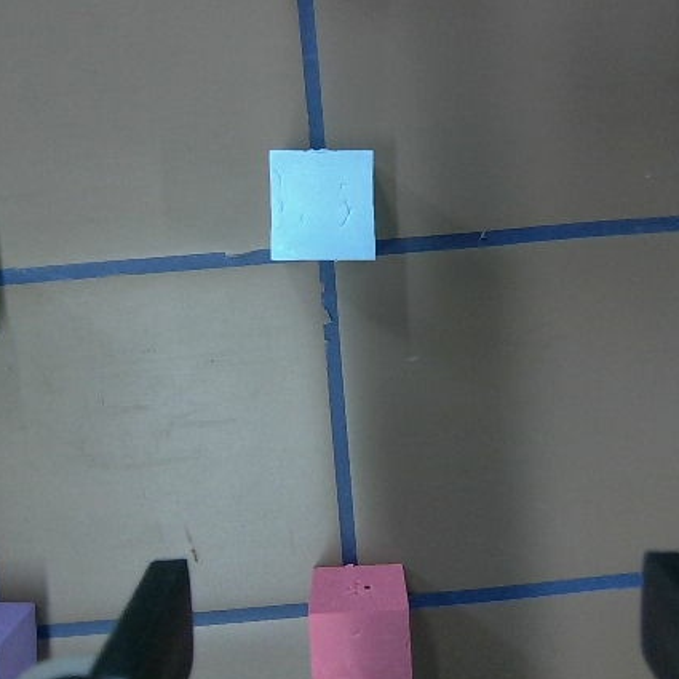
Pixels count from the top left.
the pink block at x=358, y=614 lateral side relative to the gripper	Left.
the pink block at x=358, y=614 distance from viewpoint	437mm.
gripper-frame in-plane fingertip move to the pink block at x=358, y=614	12mm left / 155mm down.
